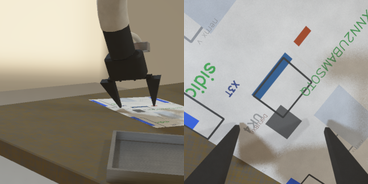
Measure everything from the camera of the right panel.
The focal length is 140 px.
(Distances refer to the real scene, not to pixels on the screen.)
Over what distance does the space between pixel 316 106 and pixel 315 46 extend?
0.06 metres

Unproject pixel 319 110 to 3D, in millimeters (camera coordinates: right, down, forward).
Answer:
(45, 19, 145)

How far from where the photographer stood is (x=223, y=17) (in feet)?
0.39

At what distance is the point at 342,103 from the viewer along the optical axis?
147mm

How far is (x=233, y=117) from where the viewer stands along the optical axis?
5.32 inches

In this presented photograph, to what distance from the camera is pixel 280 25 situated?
0.12 metres

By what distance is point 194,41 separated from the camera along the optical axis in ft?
0.39

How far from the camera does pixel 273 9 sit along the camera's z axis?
122 millimetres

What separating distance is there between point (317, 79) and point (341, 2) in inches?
2.94

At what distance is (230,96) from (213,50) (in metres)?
0.04

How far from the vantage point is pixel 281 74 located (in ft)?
0.44

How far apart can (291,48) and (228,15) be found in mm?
61

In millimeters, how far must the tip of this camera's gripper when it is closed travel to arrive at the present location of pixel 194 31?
113

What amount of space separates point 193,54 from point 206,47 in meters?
0.01

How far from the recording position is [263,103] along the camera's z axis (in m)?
0.14

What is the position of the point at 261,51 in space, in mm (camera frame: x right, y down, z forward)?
(-13, -36, 128)

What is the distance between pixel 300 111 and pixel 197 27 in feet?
0.39

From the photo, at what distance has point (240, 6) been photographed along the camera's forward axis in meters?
0.12

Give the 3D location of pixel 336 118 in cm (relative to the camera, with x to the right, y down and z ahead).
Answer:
(6.6, 2.9, 14.9)
